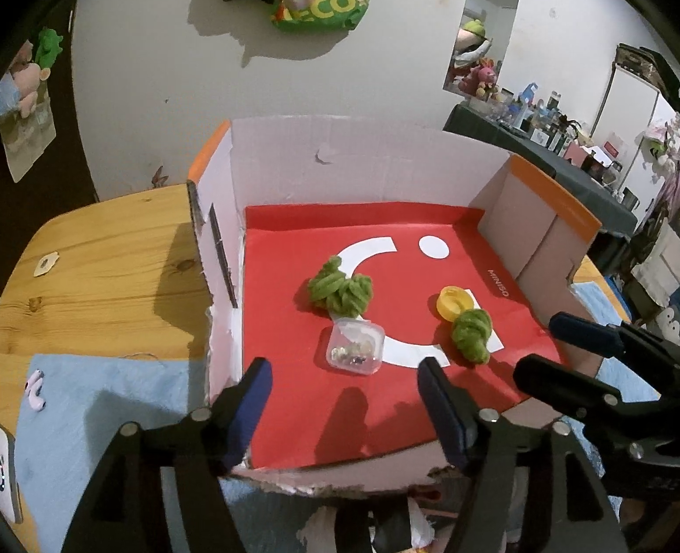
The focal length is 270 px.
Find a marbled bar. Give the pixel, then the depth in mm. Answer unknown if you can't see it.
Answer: unknown
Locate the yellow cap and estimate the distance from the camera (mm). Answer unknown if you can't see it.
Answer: (452, 302), 200 mm
